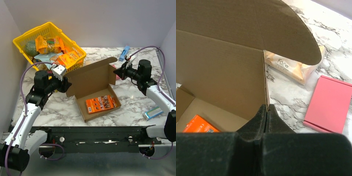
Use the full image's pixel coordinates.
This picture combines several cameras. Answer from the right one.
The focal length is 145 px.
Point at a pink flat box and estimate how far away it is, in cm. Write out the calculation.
Location: (330, 104)
Edge pixels: (310, 100), (347, 111)
Span in the image = √((347 - 310)² + (111 - 100)²) = 39 px
Actual span ≈ 8.2 cm
Distance from the camera = focal length × actual span / span in the image = 145 × 8.2 / 39 = 30.5 cm
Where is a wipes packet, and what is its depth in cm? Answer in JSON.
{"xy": [288, 66], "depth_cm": 35.4}
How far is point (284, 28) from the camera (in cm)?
10.6
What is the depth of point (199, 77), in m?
0.25
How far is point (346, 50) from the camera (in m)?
0.41
